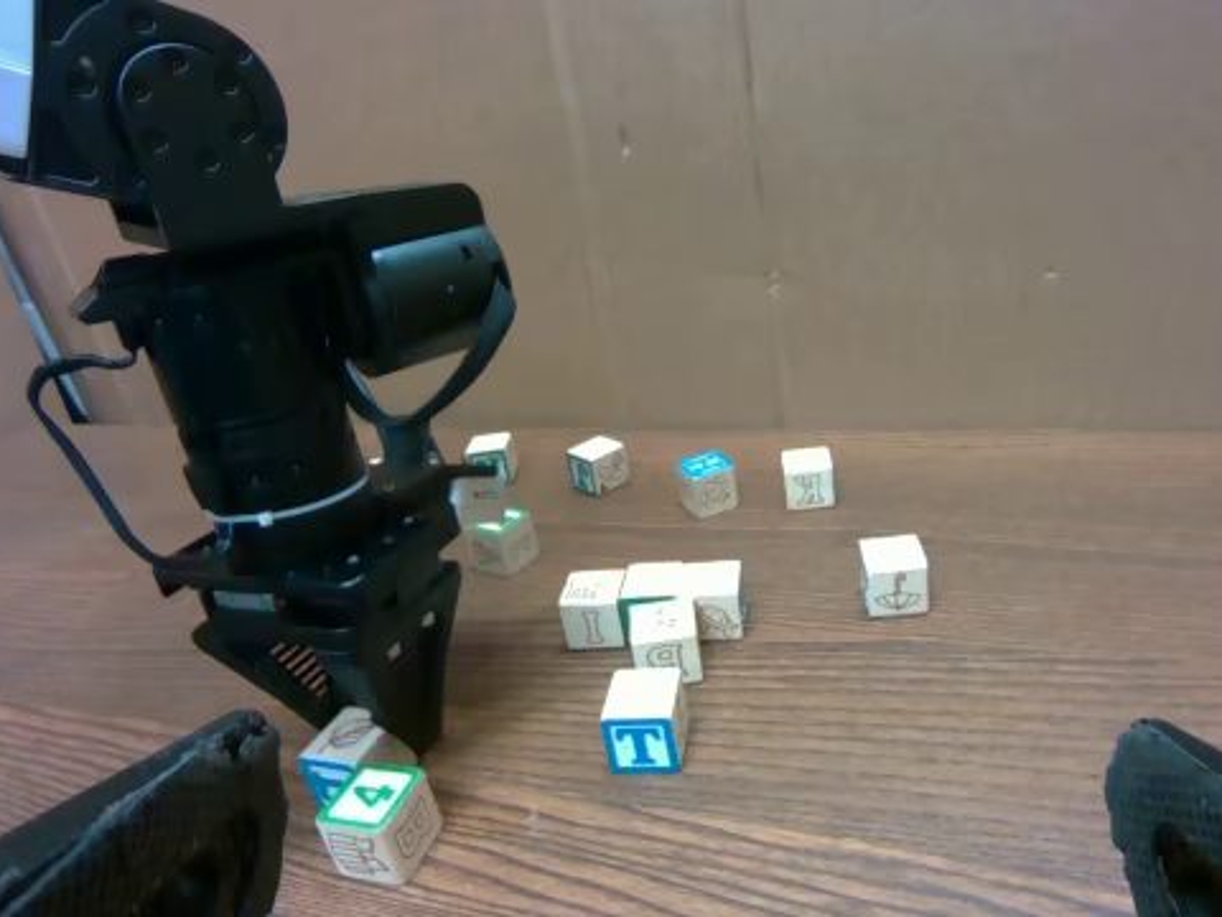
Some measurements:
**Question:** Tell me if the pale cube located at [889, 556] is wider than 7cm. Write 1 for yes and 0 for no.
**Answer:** 0

